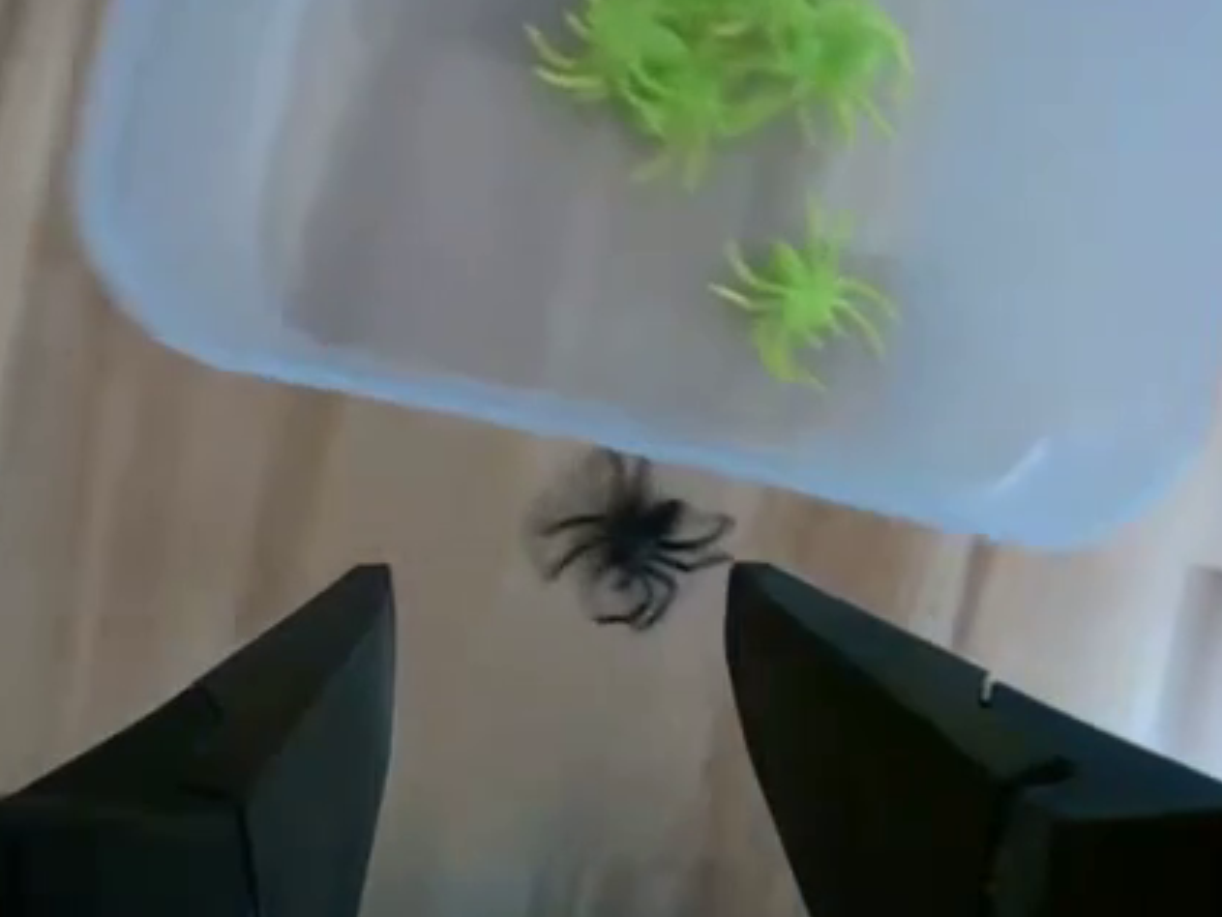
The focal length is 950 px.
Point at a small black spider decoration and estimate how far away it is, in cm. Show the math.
Pixel: (619, 532)
Edges: (567, 489), (677, 580)
Apparent size = √((677 − 567)² + (580 − 489)²) = 143 px
Real size ≈ 2.6 cm
Distance from the camera = focal length × real size / apparent size = 950 × 2.6 / 143 = 17.3 cm
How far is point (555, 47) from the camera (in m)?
0.164
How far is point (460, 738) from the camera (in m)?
0.167
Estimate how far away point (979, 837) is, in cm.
6.1
